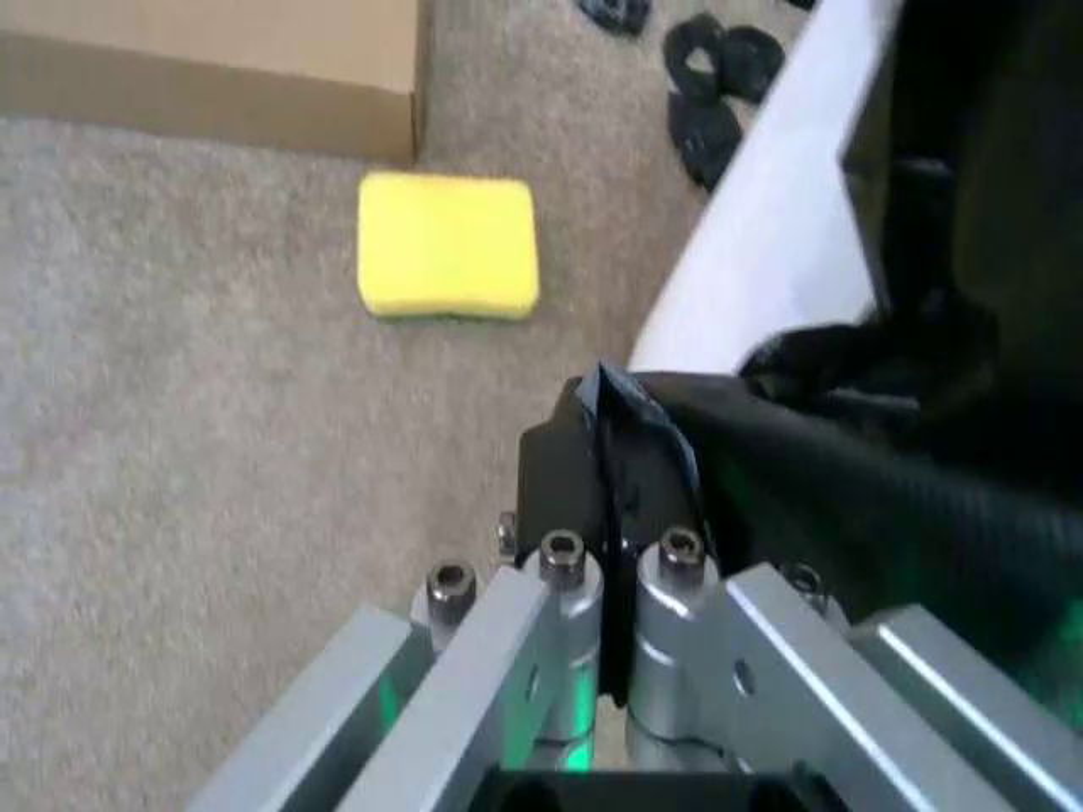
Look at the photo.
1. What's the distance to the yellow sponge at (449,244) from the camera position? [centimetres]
approximately 34.9cm
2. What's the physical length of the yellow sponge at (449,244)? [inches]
approximately 4.5in
